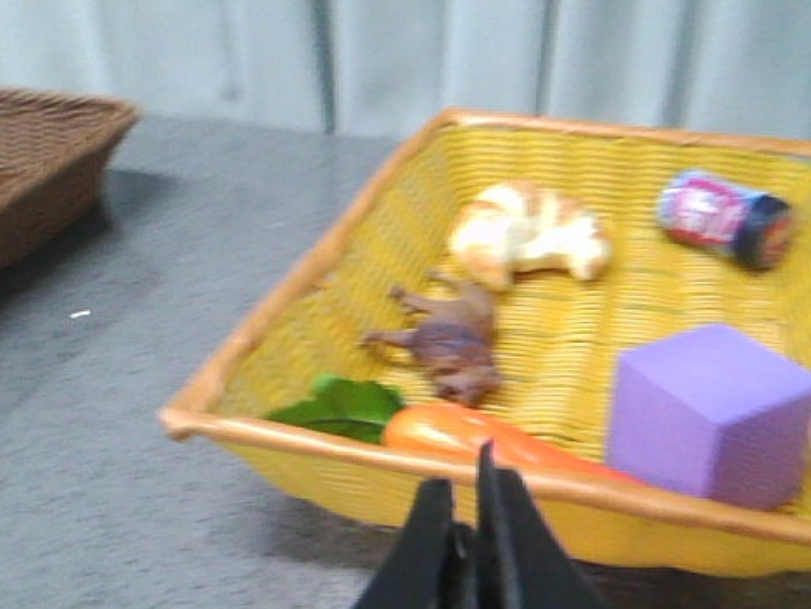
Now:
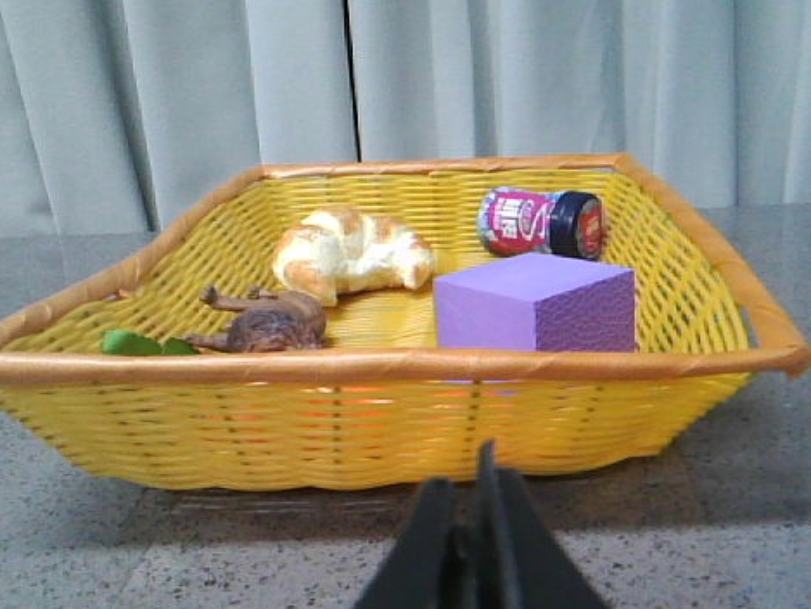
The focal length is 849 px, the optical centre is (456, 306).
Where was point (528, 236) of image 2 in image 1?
[710, 235]
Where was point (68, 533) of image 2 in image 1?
[264, 536]
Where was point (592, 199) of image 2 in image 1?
[785, 208]
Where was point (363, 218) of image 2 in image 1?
[546, 200]
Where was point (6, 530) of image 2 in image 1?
[211, 520]
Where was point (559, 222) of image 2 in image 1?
[745, 227]
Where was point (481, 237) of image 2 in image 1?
[658, 219]
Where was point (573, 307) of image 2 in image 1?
[752, 425]
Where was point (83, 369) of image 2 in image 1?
[301, 446]
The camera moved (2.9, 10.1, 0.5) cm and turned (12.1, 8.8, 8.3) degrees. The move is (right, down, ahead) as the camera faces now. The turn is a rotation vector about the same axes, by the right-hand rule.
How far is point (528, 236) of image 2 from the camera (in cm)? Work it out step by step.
In image 1: (710, 235)
Lens distortion: small
Corrected for the turn = (710, 235) rotated by (-12.1, -8.8, -8.3) degrees = (574, 388)
Disparity in y = 388 - 236 = 152 px
Pixels from centre = 388 - 306 = 82 px
Depth = (focal length × move down - pixels from centre × move ahead) / disparity = (849 × 10.1 - 82 × 0.5) / 152 = (8574.9 - 41) / 152 = 8533.9 / 152 = 56.1 cm
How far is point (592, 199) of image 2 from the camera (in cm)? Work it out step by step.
In image 1: (785, 208)
Lens distortion: small
Corrected for the turn = (785, 208) rotated by (-12.1, -8.8, -8.3) degrees = (637, 353)
Disparity in y = 353 - 199 = 154 px
Pixels from centre = 353 - 306 = 47 px
Depth = (focal length × move down - pixels from centre × move ahead) / disparity = (849 × 10.1 - 47 × 0.5) / 154 = (8574.9 - 23.5) / 154 = 8551.4 / 154 = 55.5 cm
